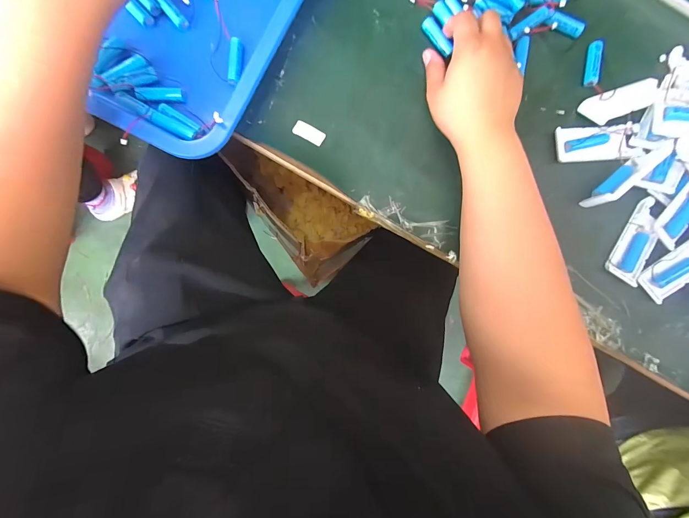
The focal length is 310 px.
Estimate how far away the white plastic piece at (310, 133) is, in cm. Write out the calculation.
Edges: (294, 125), (323, 141)
Real span ≈ 3.9 cm
Span in the image = √((323 - 294)² + (141 - 125)²) = 33 px
Depth = focal length × real span / span in the image = 310 × 3.9 / 33 = 36.6 cm
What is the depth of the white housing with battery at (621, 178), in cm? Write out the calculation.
Edges: (590, 207), (669, 140)
Real span ≈ 12.1 cm
Span in the image = √((669 - 590)² + (207 - 140)²) = 104 px
Depth = focal length × real span / span in the image = 310 × 12.1 / 104 = 36.1 cm
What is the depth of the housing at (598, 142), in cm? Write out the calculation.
Edges: (556, 155), (642, 149)
Real span ≈ 10.3 cm
Span in the image = √((642 - 556)² + (155 - 149)²) = 86 px
Depth = focal length × real span / span in the image = 310 × 10.3 / 86 = 37.1 cm
